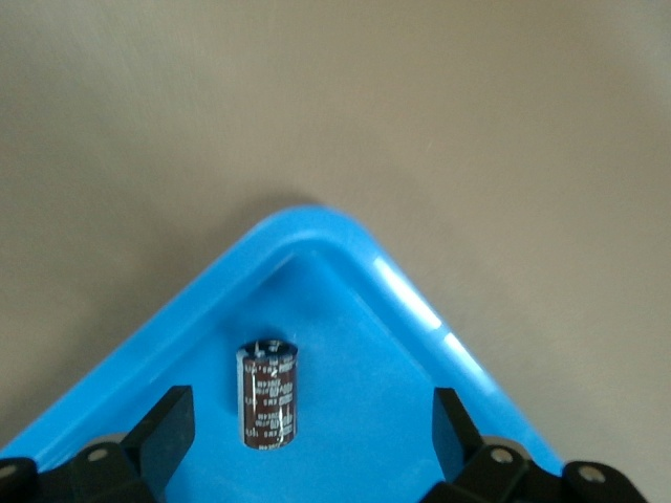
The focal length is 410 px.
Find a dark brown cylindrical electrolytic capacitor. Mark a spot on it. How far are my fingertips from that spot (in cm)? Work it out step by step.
Where the fingertips would meet: at (313, 409), depth ≈ 16.4 cm
Dark brown cylindrical electrolytic capacitor: at (267, 393), depth ≈ 19.3 cm
Forward = object depth - fingertip depth = 19.3 - 16.4 = 2.9 cm
Right of the fingertips ≈ -2.4 cm
Down from the fingertips ≈ 0.3 cm
Total distance = sqrt(forward^2 + right^2 + down^2) = sqrt(2.9^2 + (-2.4)^2 + 0.3^2) = 3.8 cm
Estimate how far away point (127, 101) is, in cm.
19.1
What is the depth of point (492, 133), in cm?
22.0
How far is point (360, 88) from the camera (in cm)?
20.6
